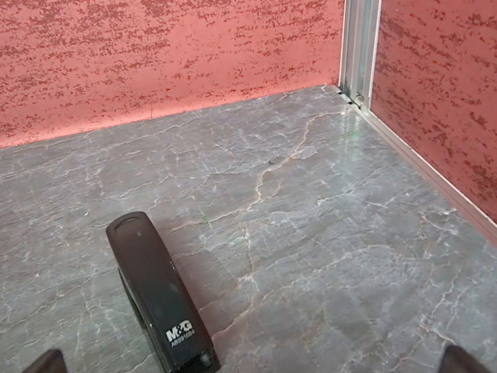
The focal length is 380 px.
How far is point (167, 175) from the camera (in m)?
0.364
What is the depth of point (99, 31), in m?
0.421
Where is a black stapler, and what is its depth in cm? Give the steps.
Location: (161, 301)
Edges: (135, 313), (186, 290)
Size in pixels = sqrt((186 - 135)^2 + (313 - 290)^2) = 56 px
True size: about 3.0 cm
Distance = focal length * true size / size in pixels = 380 * 3.0 / 56 = 20.4 cm
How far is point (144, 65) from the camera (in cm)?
45.3
